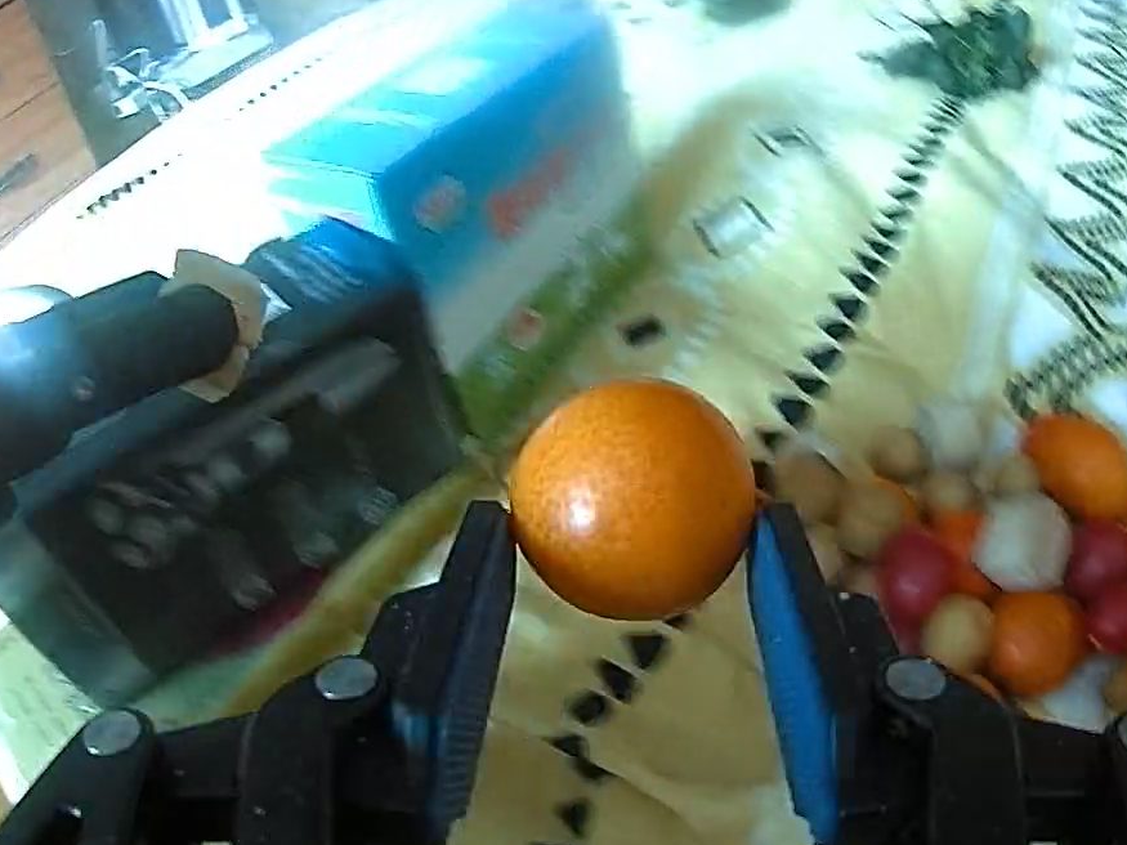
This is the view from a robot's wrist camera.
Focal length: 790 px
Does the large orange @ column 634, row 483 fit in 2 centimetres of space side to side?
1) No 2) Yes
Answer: 1
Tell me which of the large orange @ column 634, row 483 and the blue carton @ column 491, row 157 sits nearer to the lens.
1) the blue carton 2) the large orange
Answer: 2
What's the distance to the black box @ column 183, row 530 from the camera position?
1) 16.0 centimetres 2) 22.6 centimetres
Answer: 2
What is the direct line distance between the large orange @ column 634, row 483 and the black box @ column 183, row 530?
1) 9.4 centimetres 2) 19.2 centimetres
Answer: 2
